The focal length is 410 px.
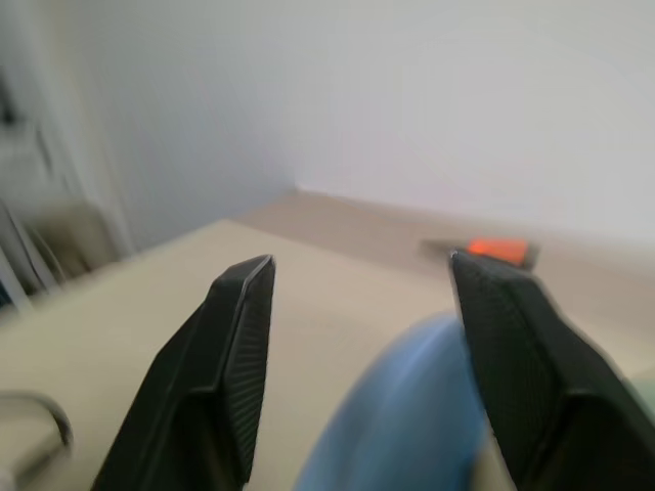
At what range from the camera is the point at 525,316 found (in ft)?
0.214

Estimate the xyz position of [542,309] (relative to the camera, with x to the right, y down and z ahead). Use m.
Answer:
(0.037, 0.011, 0.067)

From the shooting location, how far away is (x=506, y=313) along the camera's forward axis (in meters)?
0.069

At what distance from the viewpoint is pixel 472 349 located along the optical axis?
0.086m

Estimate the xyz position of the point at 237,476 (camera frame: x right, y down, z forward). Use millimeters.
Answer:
(-14, 38, 66)

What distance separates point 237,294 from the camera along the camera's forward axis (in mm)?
72

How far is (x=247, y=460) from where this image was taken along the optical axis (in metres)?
0.069

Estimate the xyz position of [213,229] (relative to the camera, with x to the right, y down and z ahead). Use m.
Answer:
(-0.214, -0.030, 0.795)

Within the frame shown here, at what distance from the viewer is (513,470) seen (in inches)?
2.73

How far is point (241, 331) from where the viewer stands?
0.217ft

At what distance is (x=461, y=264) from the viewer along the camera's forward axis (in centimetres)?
9.2

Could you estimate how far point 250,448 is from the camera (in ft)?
0.230
